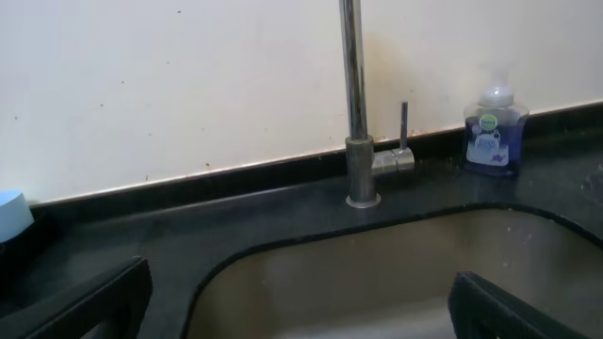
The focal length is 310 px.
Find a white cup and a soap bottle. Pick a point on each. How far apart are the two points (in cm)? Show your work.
White cup: at (15, 213), depth ≈ 44.6 cm
Soap bottle: at (495, 116), depth ≈ 45.8 cm
Offset across the image ≈ 72.0 cm
Depth offset = 45.8 - 44.6 = 1.2 cm
Distance = √(offset across the image² + depth offset²) = √(72.0² + 1.2²) = 72.0 cm
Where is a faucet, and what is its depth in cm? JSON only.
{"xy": [371, 165], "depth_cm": 42.8}
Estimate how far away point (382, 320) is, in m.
0.440
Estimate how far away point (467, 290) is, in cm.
8.9
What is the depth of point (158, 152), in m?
0.504
